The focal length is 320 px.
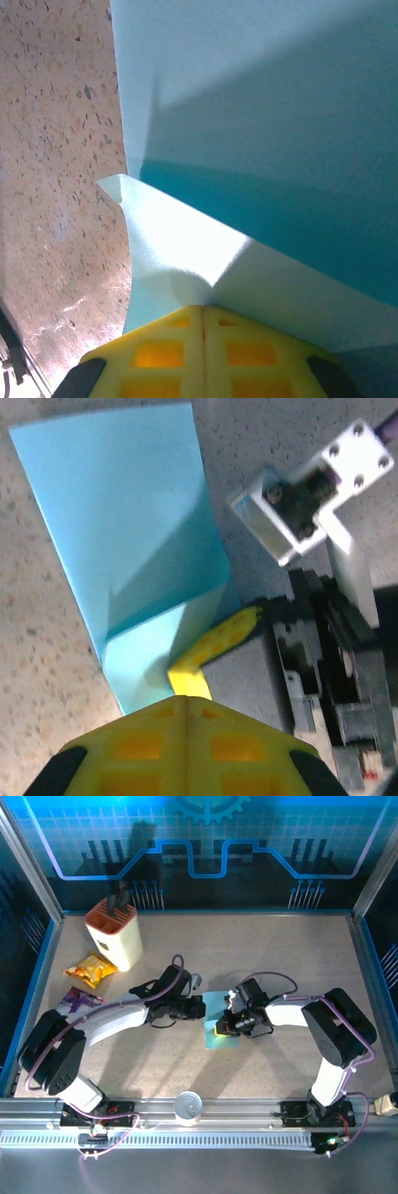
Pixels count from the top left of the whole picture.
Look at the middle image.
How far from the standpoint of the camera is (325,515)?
0.411ft

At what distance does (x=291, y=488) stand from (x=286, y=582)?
12.4cm

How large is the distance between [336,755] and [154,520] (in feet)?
0.462

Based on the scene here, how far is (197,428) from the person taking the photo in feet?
0.639

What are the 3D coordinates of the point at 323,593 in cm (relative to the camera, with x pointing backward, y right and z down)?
(-16.0, 6.0, -0.2)

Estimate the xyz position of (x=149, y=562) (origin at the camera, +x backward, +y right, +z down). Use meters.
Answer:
(-0.178, -0.028, -0.019)

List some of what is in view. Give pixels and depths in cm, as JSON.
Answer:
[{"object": "sheet", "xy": [117, 514], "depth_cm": 16.7}]

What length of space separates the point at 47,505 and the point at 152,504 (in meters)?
0.055

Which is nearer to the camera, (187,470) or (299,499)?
(299,499)

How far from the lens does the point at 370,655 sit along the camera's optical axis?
0.111 meters

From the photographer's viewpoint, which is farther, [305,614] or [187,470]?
[187,470]

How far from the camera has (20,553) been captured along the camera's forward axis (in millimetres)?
143

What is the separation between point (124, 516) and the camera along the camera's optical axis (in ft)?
0.554

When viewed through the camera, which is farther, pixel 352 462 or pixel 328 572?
pixel 328 572

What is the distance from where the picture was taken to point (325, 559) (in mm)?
266

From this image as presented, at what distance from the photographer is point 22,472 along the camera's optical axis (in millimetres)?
142

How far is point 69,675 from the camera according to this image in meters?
0.156
